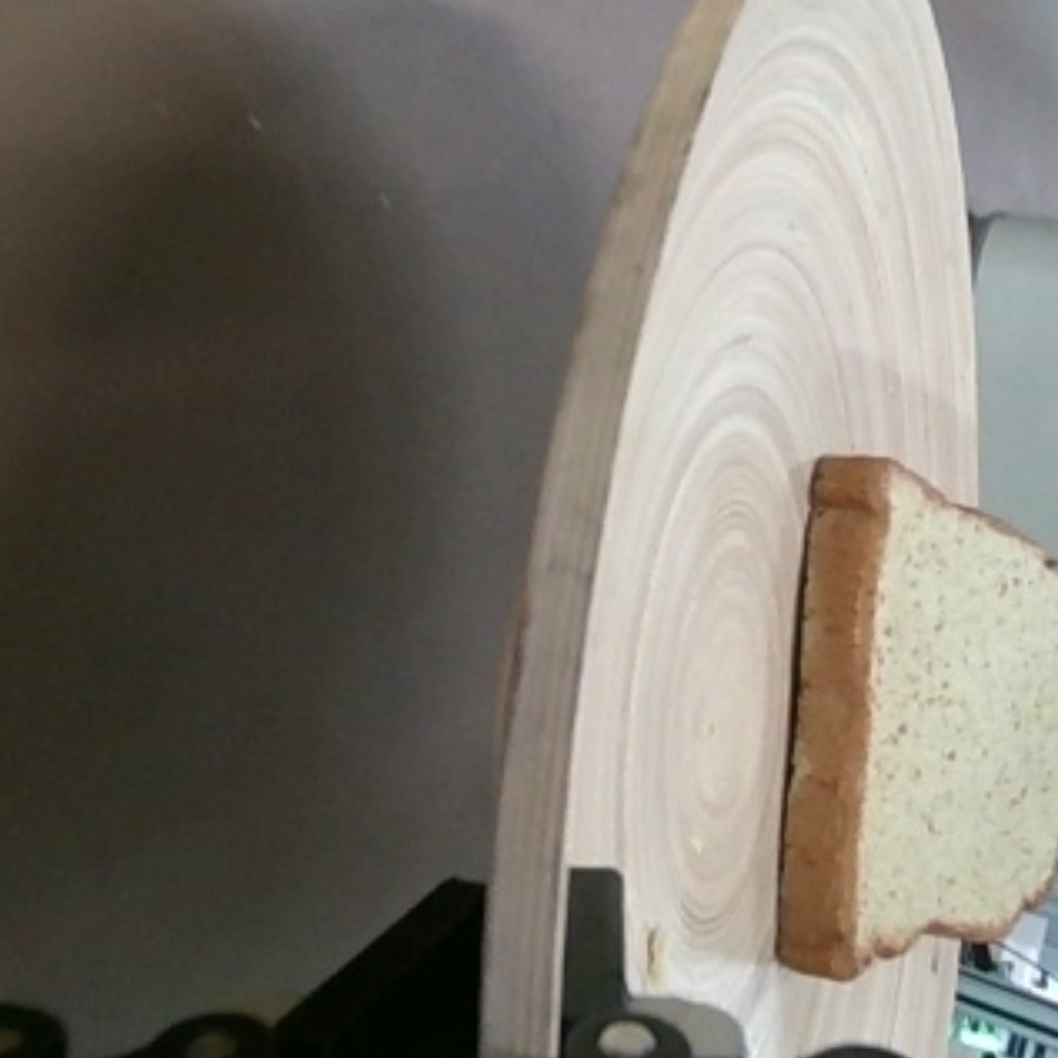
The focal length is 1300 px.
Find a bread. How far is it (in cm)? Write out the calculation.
Pixel: (936, 699)
Endpoints: (916, 940), (951, 504)
Apparent size = √((951 − 916)² + (940 − 504)²) = 437 px
Physical size ≈ 8.2 cm
Distance from the camera = focal length × physical size / apparent size = 1300 × 8.2 / 437 = 24.4 cm
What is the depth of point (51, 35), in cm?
20.6
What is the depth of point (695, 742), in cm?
19.8
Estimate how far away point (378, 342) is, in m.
0.305
